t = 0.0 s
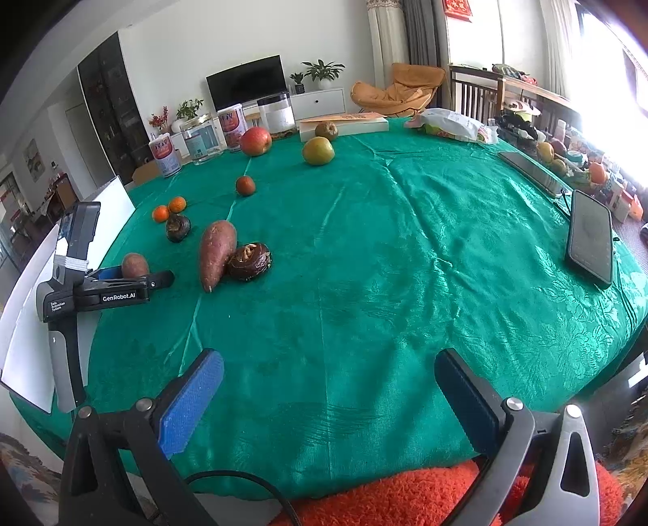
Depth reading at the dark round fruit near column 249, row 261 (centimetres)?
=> Around 22.5 cm
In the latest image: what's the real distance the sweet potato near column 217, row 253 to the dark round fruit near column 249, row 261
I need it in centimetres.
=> Around 3.7 cm
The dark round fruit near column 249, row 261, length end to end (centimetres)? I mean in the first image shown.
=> Around 4.9 cm
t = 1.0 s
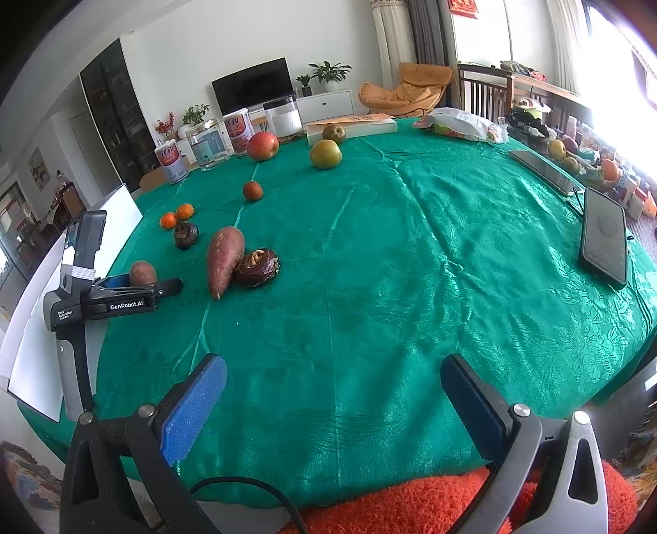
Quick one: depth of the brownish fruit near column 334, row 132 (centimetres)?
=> Around 45.5 cm
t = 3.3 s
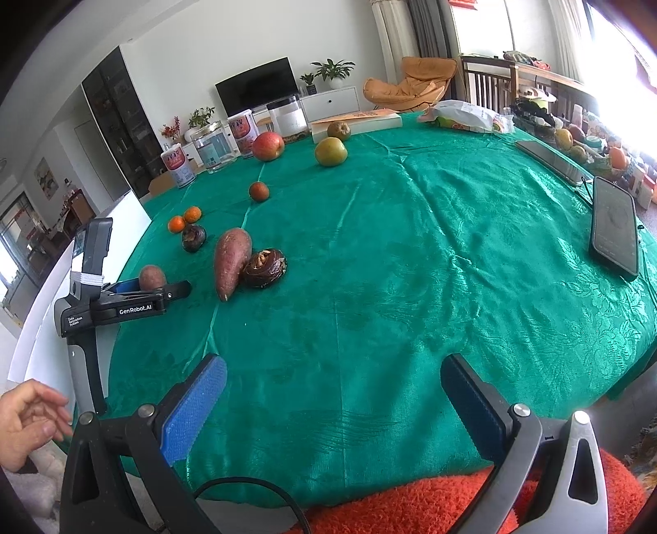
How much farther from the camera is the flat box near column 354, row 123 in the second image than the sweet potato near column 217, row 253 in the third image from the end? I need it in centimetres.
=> 26.1 cm
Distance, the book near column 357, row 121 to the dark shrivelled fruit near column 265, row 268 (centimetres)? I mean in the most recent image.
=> Around 44.1 cm
